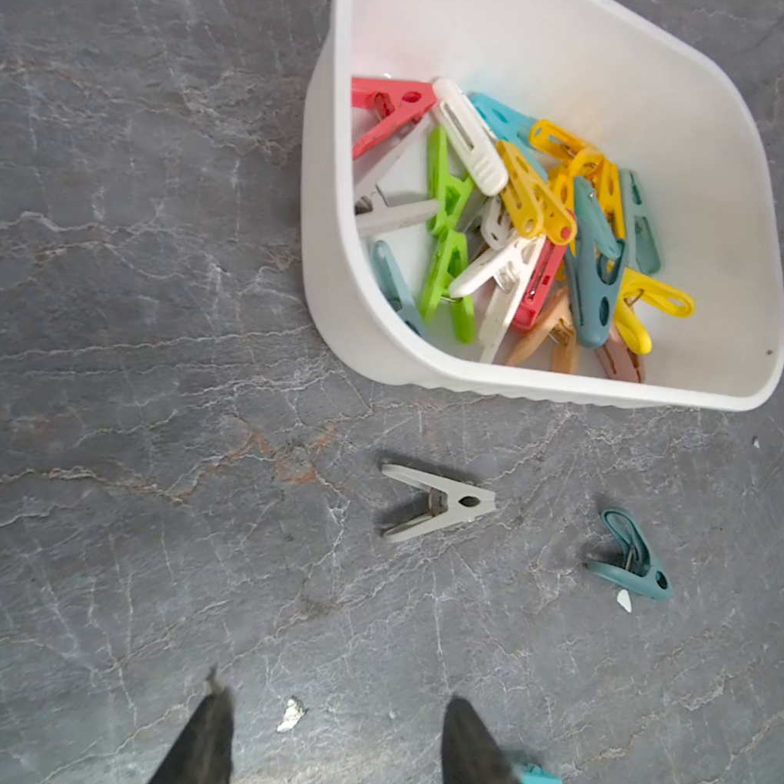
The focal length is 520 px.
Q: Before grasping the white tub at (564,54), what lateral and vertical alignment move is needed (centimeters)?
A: 10.7 cm right; 12.3 cm up
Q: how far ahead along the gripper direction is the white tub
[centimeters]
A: 22.2 cm
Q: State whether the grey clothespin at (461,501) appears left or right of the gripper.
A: right
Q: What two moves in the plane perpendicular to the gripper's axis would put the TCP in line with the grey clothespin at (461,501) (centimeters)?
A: 5.7 cm right; 4.3 cm down
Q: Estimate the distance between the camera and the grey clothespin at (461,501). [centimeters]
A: 22.7 cm
